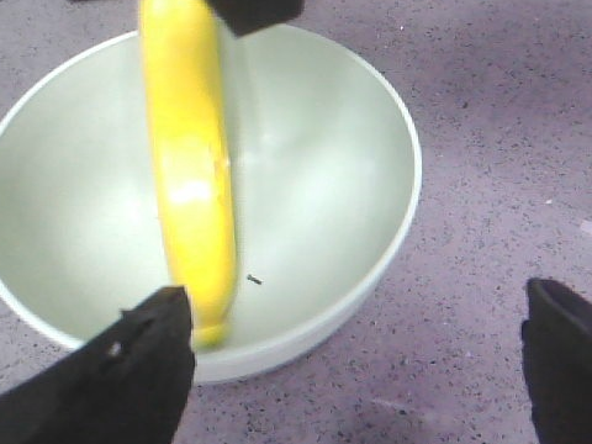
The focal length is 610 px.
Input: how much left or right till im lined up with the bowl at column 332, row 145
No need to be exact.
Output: 10 mm to the left.
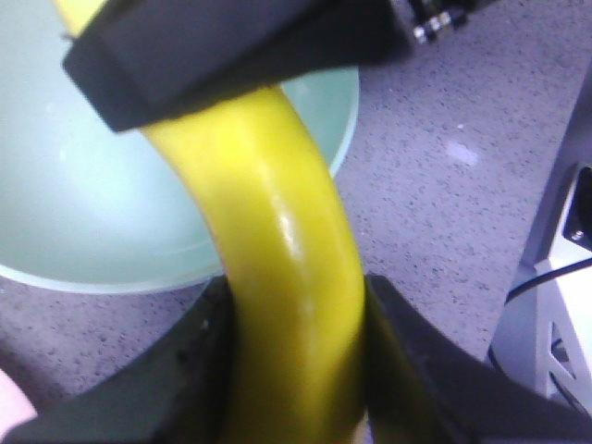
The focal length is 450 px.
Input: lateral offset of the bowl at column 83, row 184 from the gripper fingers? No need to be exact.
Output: 115 mm to the left.
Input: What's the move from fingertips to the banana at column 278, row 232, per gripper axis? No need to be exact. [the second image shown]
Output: 3 mm to the left, 34 mm up, 13 mm back.
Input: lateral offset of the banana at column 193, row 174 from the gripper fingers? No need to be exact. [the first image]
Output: 79 mm to the left.
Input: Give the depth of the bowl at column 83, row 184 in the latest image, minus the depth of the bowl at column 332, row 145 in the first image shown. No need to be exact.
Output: -94 mm.
